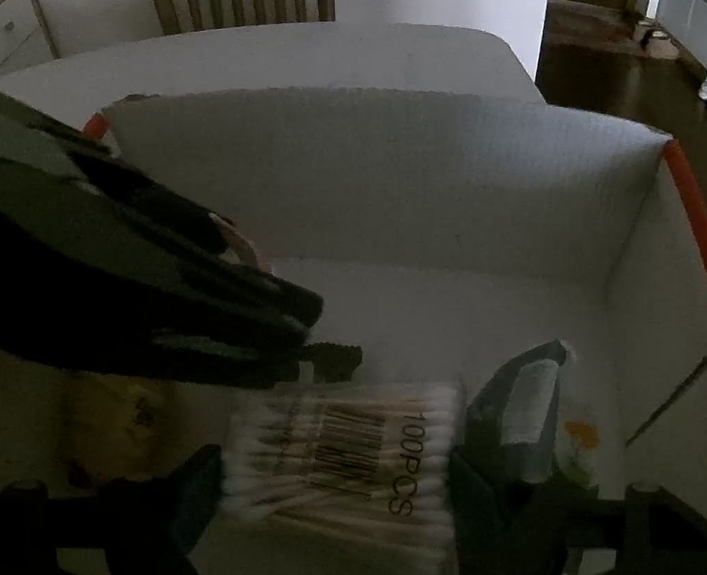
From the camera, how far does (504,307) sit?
0.266 metres

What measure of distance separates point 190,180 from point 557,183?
0.598 ft

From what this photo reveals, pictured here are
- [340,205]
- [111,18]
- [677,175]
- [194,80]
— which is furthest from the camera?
[111,18]

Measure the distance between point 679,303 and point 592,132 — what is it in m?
0.082

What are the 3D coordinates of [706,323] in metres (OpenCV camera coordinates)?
(0.127, 0.010, 0.153)

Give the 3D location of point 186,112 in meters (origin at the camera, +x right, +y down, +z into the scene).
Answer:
(-0.077, -0.084, 0.223)

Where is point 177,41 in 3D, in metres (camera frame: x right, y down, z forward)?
(-0.195, -0.283, 0.511)

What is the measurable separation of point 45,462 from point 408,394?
0.535 feet

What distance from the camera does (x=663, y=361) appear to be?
187 mm

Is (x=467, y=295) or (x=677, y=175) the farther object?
(x=467, y=295)

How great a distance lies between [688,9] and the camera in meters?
1.877

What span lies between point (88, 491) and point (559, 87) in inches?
81.89

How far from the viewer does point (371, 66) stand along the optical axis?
0.439 meters

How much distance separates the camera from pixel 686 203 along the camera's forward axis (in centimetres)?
17.4

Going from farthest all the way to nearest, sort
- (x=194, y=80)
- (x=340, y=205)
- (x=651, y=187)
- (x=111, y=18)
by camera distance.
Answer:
(x=111, y=18), (x=194, y=80), (x=340, y=205), (x=651, y=187)

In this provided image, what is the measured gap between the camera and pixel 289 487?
0.422 ft

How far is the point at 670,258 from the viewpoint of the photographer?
0.187 m

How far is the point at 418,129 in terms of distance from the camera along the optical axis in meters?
0.220

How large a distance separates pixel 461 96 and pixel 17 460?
0.239 m

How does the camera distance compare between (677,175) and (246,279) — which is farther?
(677,175)

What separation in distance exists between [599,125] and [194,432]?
23.0cm

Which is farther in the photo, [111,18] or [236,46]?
[111,18]

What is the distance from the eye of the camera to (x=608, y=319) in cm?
25.6
